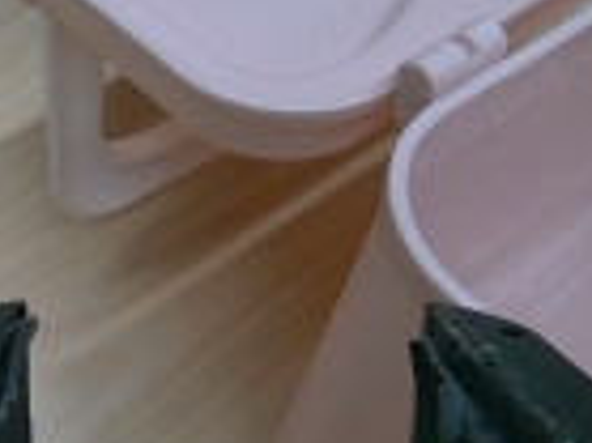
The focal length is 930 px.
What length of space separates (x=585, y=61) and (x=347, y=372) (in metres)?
0.079

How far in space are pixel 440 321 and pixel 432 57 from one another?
7.2 cm

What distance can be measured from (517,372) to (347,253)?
0.209 metres

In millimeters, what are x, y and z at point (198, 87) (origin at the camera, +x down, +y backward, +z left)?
(-24, -167, 18)

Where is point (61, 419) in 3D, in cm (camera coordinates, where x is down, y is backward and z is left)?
(5.5, -24.7, 6.5)

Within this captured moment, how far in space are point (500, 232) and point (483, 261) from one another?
15mm

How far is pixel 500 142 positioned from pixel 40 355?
0.137 m

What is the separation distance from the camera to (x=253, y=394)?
0.868 ft

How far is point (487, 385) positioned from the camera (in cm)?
9.2

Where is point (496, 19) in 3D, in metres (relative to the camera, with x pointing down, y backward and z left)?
(-0.036, -0.183, -0.036)

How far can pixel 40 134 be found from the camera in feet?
0.998

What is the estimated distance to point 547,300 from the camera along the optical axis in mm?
304

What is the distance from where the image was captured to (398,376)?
0.170 meters

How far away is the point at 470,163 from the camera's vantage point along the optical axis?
0.657ft

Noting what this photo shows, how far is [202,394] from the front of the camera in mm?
261

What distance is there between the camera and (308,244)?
300 millimetres

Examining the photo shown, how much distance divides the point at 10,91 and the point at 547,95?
185mm

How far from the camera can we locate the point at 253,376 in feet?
0.879
